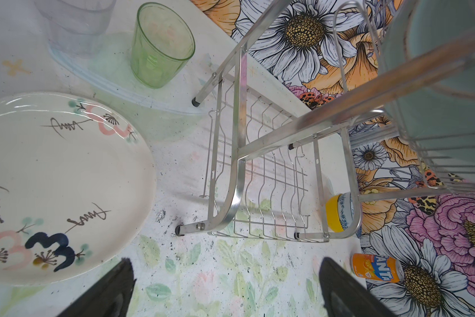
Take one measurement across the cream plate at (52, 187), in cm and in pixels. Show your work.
Actual size: about 19.6 cm
Opposite edges: (60, 93), (60, 280)
Apparent size = 280 - 93 = 187 px
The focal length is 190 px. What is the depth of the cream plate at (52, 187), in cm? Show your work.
Depth = focal length * actual size / apparent size = 190 * 19.6 / 187 = 19.9 cm
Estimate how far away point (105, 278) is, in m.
0.079
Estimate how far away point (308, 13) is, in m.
0.467
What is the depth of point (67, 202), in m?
0.221
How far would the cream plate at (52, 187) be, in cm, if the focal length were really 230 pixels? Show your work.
Depth = focal length * actual size / apparent size = 230 * 19.6 / 187 = 24.1 cm
